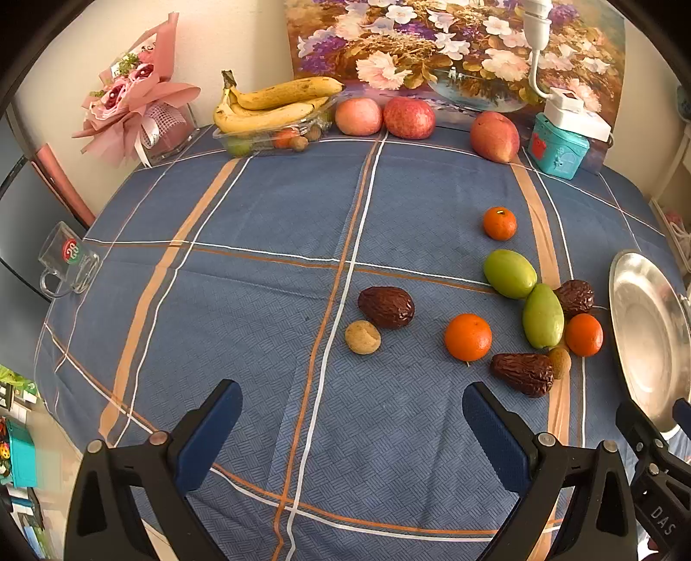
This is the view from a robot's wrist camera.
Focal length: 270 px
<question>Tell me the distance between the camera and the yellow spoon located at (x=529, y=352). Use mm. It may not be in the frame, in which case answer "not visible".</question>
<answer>not visible</answer>
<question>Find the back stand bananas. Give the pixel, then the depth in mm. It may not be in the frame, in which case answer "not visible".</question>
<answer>(x=277, y=104), 319 mm</answer>
